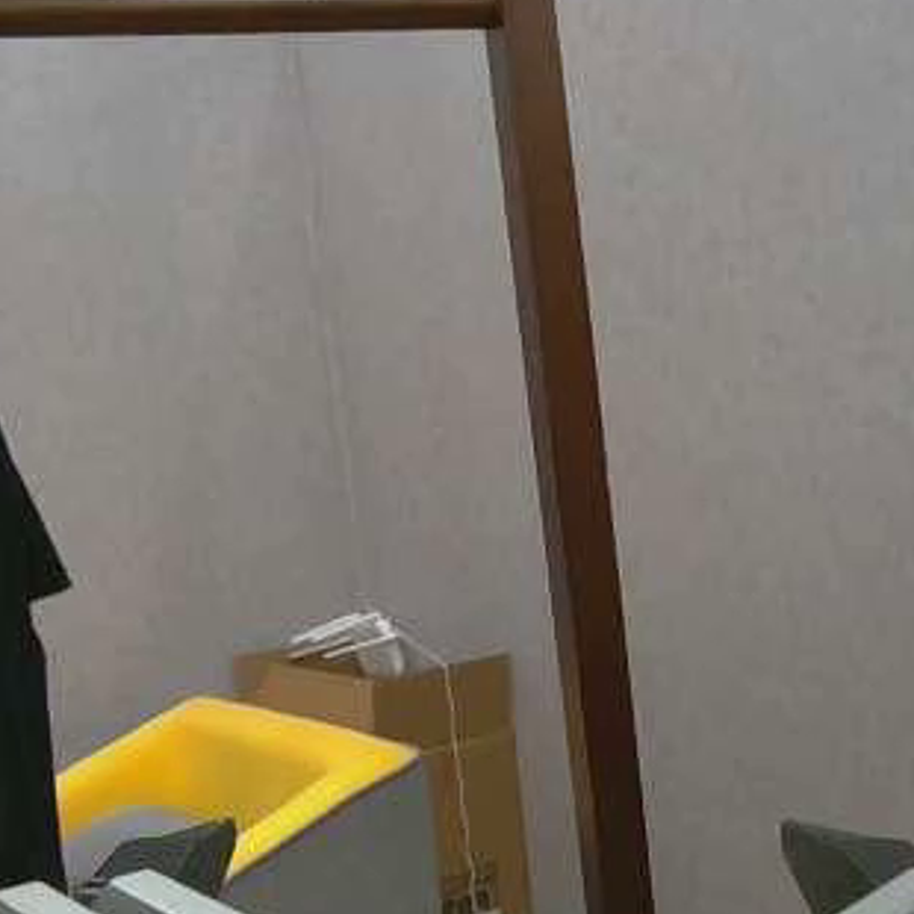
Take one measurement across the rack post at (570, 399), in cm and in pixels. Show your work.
Real size ~ 4.8 cm
Edge pixels: (527, 404), (601, 396)
Size in the image = sqrt((601 - 527)**2 + (404 - 396)**2) = 74 px
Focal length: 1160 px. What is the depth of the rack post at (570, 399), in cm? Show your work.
Depth = focal length * real size / size in the image = 1160 * 4.8 / 74 = 75.2 cm
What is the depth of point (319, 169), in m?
2.582
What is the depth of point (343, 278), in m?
2.563
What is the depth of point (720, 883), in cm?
185.7
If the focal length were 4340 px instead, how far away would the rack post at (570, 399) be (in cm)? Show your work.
Depth = focal length * real size / size in the image = 4340 * 4.8 / 74 = 281.5 cm
